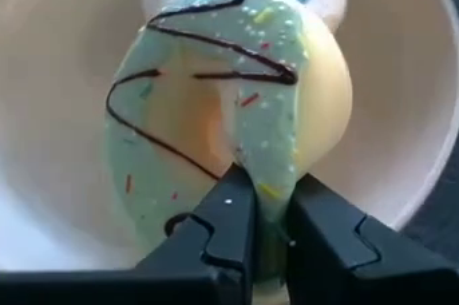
Let me know the depth of the white plate at (26, 48). I need it in m. No need to be exact.
Answer:
0.19
Sideways and up-down adjustment to point the claw at the white plate at (26, 48)? I need it in m. No need to be exact. Count left and up as positive.
Answer:
[0.10, 0.01]
